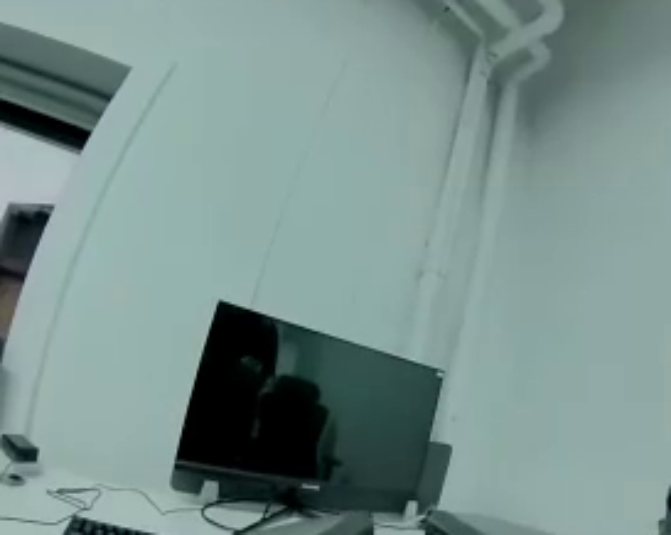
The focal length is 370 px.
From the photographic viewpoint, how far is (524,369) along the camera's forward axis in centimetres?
108.8

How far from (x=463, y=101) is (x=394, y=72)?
33.8 cm

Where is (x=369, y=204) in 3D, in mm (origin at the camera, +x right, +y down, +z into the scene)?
(115, -216, 1274)

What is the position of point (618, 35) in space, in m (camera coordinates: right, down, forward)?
(1.163, -1.069, 1.238)

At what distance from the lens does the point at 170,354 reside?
0.93 meters

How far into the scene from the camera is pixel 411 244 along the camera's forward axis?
1.32 metres

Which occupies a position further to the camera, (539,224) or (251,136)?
(539,224)

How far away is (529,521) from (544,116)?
161.1cm

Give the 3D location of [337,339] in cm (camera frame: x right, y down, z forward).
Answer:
(0.4, 17.2, 87.6)

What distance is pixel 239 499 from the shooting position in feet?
2.64

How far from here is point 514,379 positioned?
1108mm

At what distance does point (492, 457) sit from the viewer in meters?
1.05

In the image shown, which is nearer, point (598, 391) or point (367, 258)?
point (598, 391)

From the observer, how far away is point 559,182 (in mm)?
1265

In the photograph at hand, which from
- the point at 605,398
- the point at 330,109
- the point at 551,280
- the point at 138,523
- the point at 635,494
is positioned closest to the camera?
the point at 138,523

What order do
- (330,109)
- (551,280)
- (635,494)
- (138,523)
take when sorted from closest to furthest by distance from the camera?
(138,523) < (635,494) < (551,280) < (330,109)

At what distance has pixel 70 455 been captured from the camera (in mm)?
769

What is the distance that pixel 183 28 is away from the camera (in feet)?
3.59

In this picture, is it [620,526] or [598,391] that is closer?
[620,526]

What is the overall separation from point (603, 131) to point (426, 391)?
1.17 m

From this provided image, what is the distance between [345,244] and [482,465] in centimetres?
88.6

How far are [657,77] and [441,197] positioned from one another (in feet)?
3.15

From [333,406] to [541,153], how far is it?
1.31 m
